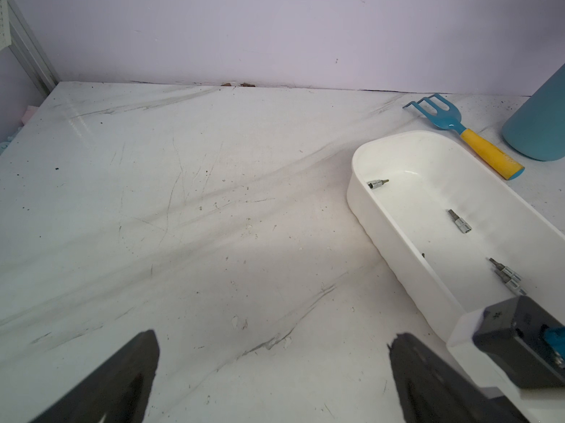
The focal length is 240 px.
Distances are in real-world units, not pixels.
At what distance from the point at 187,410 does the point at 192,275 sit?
11.2 cm

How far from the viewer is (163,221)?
0.994ft

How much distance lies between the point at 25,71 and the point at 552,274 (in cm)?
82.2

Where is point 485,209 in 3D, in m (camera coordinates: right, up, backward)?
(0.255, 0.003, -0.312)

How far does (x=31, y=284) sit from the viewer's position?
0.819ft

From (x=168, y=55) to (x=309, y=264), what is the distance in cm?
43.4

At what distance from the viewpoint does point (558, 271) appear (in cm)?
26.1

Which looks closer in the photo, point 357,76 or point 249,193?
point 249,193

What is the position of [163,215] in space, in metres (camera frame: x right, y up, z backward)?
(-0.152, -0.005, -0.307)

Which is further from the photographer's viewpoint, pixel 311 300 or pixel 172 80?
pixel 172 80

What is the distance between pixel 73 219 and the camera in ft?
0.967

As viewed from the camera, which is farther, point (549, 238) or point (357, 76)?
point (357, 76)

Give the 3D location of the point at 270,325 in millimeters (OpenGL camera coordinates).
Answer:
(-12, -107, -247)

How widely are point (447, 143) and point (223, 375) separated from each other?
0.371 meters

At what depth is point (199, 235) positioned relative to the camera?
296mm

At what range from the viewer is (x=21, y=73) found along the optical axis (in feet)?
1.368

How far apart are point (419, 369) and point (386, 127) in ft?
1.432

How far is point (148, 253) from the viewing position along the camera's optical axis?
278mm

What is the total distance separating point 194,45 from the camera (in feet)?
1.413

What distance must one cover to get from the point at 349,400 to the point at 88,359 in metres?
0.237

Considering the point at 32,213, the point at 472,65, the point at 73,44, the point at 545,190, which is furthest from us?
the point at 472,65

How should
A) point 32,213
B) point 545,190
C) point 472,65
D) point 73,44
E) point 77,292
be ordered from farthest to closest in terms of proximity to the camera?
point 472,65 → point 73,44 → point 545,190 → point 32,213 → point 77,292

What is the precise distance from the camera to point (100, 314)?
0.240 meters
